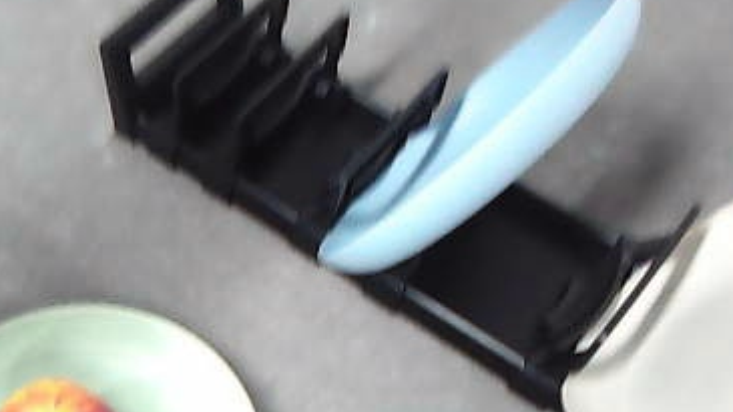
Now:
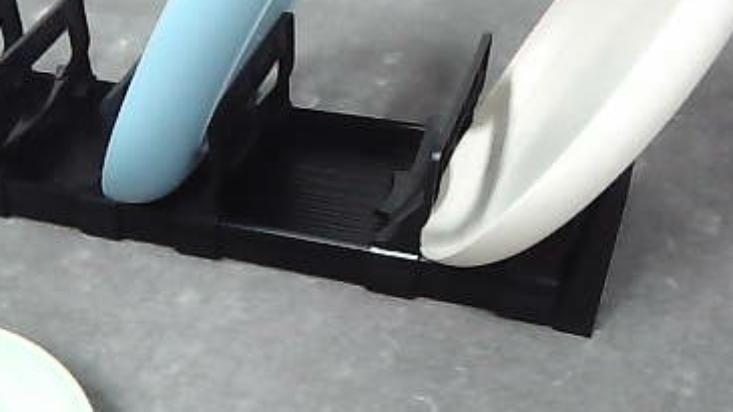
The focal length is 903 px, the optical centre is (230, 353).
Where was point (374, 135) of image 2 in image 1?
[567, 229]
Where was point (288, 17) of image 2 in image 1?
hidden
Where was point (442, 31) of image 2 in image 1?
[676, 107]
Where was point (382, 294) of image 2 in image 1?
[520, 396]
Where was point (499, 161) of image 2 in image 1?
[664, 304]
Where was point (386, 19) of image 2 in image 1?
[630, 71]
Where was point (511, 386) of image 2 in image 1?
out of view
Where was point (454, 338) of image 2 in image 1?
out of view
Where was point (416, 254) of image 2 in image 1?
[559, 387]
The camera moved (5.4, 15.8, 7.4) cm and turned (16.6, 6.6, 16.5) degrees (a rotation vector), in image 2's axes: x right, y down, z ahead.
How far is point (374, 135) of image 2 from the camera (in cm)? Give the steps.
In image 1: (567, 229)
Lens distortion: small
Without the rotation = (567, 229) rotated by (-16.6, -6.6, -16.5) degrees = (441, 416)
Shift in y = 416 - 135 = 281 px
Pixels from centre = 416 - 353 = 63 px
Depth = (focal length · move down - pixels from centre · move ahead) / shift = (903 · 15.8 - 63 · 7.4) / 281 = (14267.4 - 466.2) / 281 = 13801.2 / 281 = 49.1 cm
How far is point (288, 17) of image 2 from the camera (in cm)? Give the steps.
In image 1: hidden, so can't triangulate
Depth ≈ 45.8 cm
